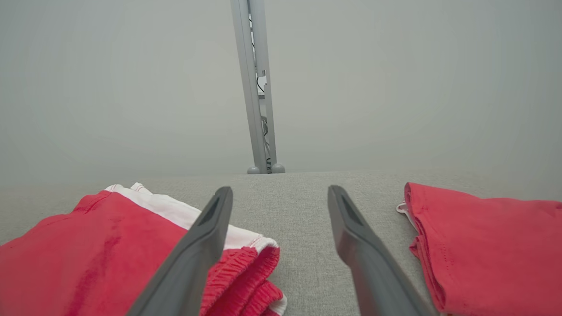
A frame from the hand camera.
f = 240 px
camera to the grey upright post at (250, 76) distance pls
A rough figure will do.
25 inches

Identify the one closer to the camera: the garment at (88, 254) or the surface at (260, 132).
the garment at (88, 254)

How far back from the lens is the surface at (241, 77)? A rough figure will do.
25 inches

